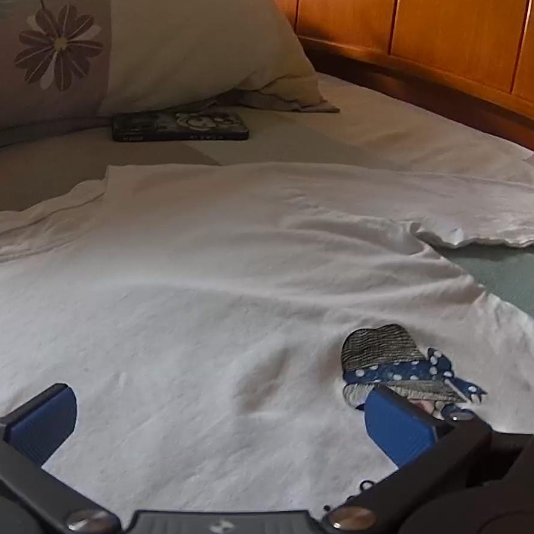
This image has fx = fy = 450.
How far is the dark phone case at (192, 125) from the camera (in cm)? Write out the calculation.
True span ~ 16.1 cm
Edge pixels: (111, 127), (245, 125)
Span in the image = sqrt((245 - 111)**2 + (127 - 125)**2) = 134 px
Distance from the camera = focal length * true span / span in the image = 450 * 16.1 / 134 = 54.1 cm
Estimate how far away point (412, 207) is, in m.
0.368
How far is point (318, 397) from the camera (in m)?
0.210
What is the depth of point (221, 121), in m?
0.528
